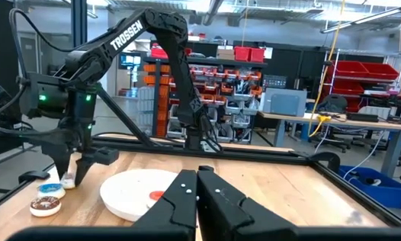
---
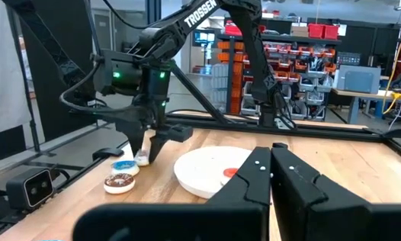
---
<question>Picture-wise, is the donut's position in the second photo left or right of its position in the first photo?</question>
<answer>Right.</answer>
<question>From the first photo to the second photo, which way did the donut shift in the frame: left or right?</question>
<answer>Right.</answer>
